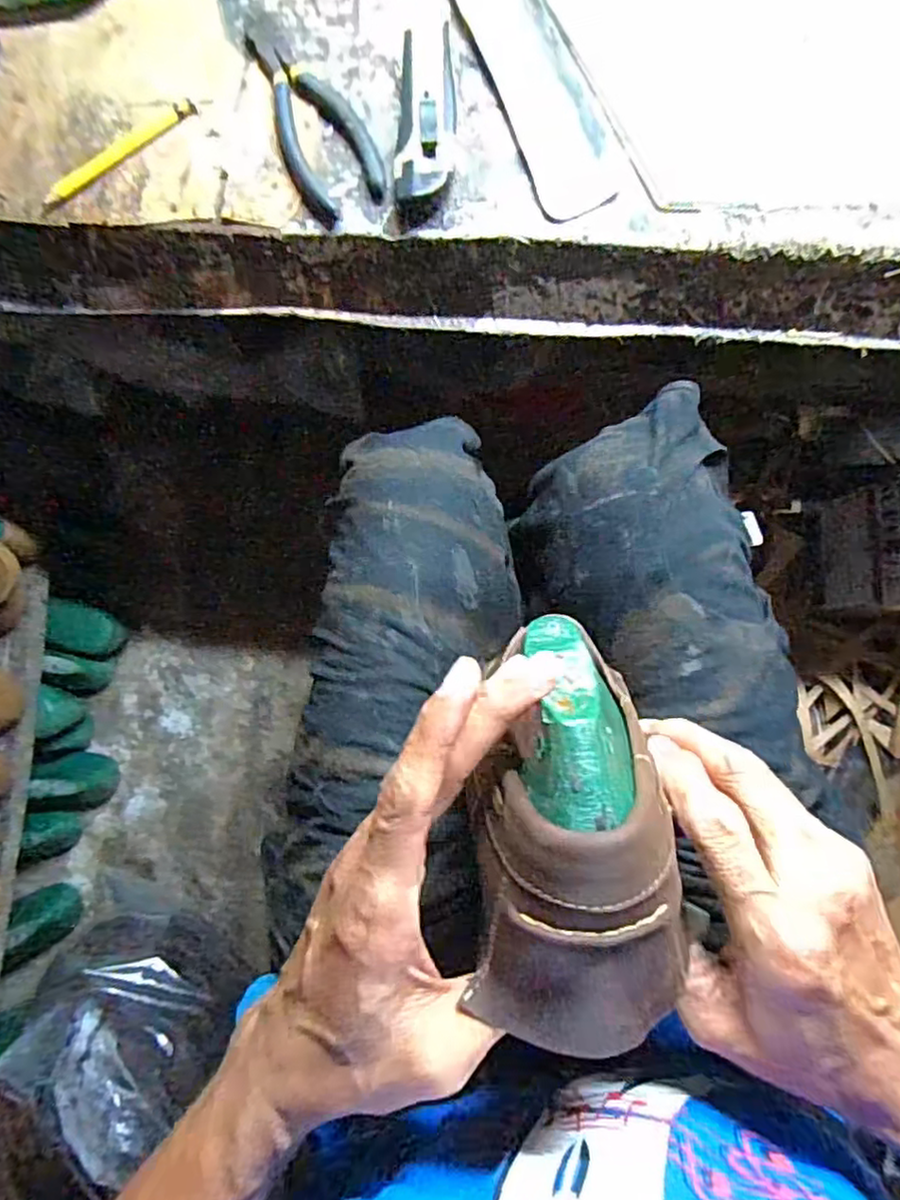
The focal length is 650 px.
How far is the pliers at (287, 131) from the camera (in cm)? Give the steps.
Edges: (244, 34), (341, 218)
Physical size across the view ≈ 13.2 cm
Apparent size = √((341 - 244)² + (218 - 34)²) = 208 px
Distance from the camera = focal length × physical size / apparent size = 650 × 13.2 / 208 = 41.2 cm
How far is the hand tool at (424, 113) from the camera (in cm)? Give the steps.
Edges: (426, 26), (421, 224)
Physical size across the view ≈ 12.5 cm
Apparent size = √((426 - 421)² + (224 - 26)²) = 198 px
Distance from the camera = focal length × physical size / apparent size = 650 × 12.5 / 198 = 41.0 cm
